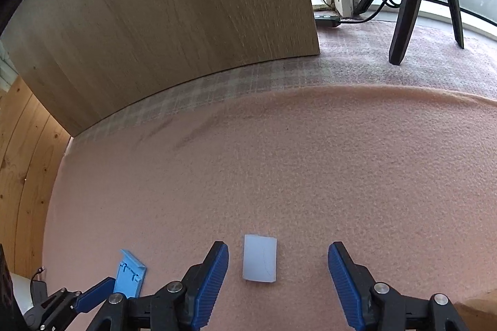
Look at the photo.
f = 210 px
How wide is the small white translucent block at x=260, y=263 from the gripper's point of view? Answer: Maybe 2.1 cm.
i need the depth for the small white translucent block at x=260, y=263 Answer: 12.5 cm, roughly.
